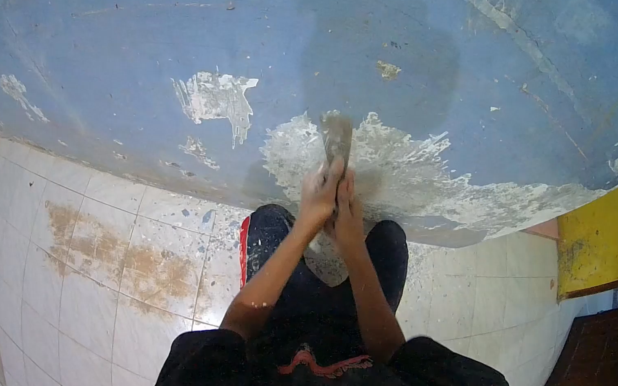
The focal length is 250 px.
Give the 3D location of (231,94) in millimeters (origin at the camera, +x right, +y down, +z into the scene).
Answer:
(-116, -147, 345)

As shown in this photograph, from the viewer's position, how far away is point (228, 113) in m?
0.388

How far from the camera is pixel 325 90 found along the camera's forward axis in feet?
1.033

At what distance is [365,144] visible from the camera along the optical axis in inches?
16.51

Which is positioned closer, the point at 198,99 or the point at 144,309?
the point at 198,99

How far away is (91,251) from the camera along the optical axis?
0.679m

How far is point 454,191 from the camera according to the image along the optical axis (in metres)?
0.513

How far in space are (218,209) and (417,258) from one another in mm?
822

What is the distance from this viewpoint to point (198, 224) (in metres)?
0.826

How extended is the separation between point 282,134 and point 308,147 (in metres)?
0.055

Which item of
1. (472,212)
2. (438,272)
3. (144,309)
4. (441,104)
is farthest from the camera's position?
(438,272)

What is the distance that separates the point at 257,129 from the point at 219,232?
0.531 m

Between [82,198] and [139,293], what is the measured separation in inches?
19.32

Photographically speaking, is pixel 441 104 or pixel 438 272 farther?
pixel 438 272

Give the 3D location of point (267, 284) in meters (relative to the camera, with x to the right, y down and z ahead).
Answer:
(-0.070, 0.154, 0.401)

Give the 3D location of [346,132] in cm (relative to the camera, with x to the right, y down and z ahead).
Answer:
(5.5, -9.1, 36.6)

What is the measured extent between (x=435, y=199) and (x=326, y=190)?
0.346 meters

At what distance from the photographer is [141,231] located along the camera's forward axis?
30.11 inches

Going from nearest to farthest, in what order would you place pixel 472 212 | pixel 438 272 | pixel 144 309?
pixel 472 212 < pixel 144 309 < pixel 438 272

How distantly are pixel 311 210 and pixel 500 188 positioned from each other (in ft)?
1.458

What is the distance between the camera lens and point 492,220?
64.1 cm

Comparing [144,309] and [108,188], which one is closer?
[144,309]

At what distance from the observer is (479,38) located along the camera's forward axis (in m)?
0.181
